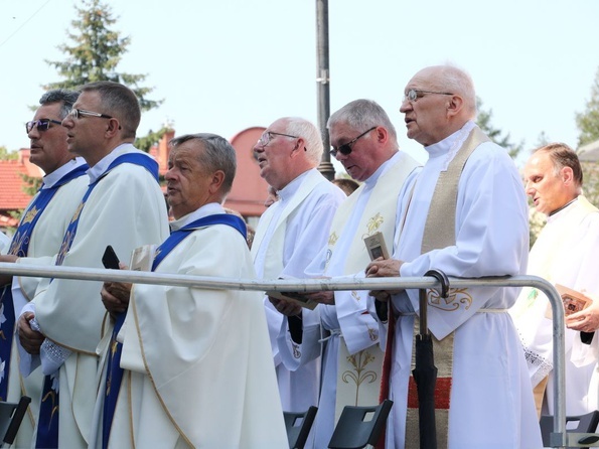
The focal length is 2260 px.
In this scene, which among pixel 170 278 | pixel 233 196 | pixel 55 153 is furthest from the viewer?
pixel 233 196

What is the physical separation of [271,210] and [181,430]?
5948mm

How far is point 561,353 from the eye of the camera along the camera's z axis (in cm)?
947

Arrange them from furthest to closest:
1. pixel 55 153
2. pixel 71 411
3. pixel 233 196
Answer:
1. pixel 233 196
2. pixel 55 153
3. pixel 71 411

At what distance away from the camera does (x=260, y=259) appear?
1448 centimetres

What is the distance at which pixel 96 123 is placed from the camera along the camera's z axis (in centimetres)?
1231

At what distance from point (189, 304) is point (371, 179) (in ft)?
12.6

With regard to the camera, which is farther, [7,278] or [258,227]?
[258,227]

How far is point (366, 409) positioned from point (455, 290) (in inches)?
27.3

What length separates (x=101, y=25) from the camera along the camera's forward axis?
7003 cm

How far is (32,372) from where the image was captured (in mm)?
12400

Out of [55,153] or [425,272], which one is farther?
[55,153]

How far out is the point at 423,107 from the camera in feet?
35.8

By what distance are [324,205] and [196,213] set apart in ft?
13.0

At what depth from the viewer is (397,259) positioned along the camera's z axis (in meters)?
10.7

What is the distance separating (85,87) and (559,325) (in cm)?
404

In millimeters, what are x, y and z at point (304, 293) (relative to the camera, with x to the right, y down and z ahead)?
(25, 339, 11102)

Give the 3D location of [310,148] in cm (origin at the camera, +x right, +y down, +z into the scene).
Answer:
(7, -50, 1496)

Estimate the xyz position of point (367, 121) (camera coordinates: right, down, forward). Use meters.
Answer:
(0.40, -0.60, 13.09)

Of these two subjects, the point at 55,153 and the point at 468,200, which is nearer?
the point at 468,200

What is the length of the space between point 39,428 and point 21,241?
1714 mm

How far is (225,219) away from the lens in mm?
10475

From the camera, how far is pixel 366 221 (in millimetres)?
12877
